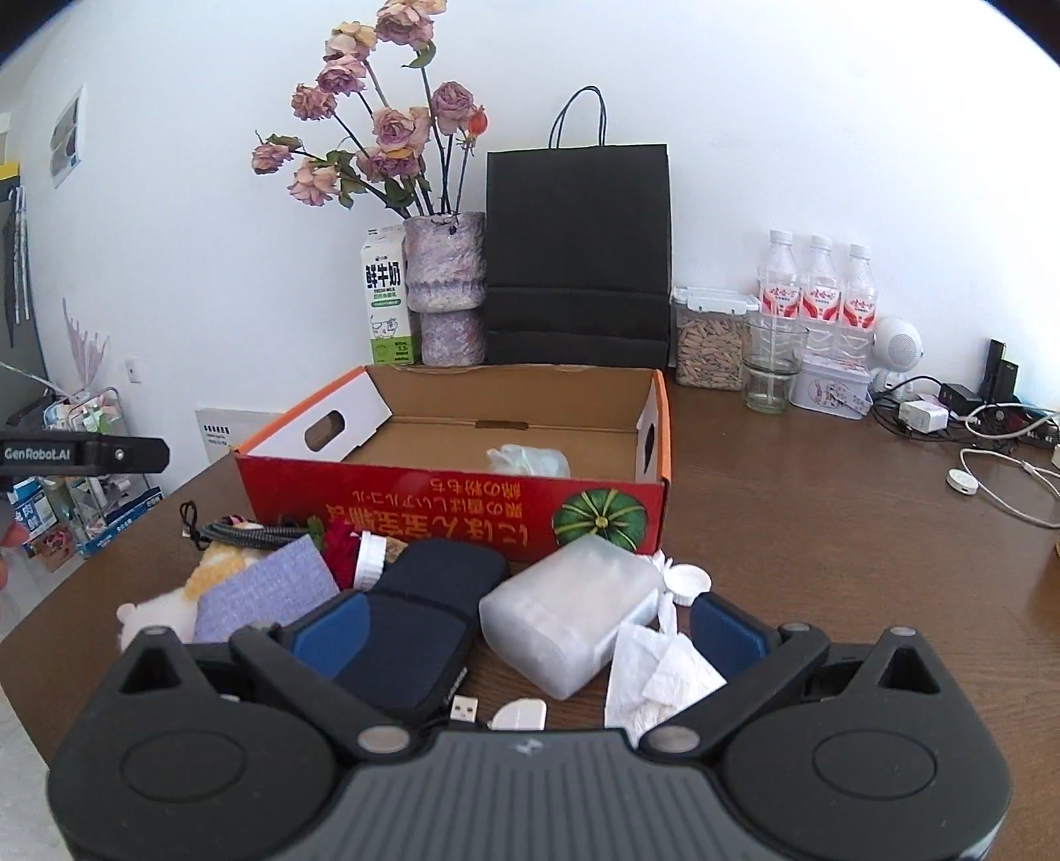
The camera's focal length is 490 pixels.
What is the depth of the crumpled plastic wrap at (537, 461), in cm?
35.7
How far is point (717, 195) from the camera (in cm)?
58.9
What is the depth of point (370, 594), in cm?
26.7
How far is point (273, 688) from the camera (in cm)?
6.4
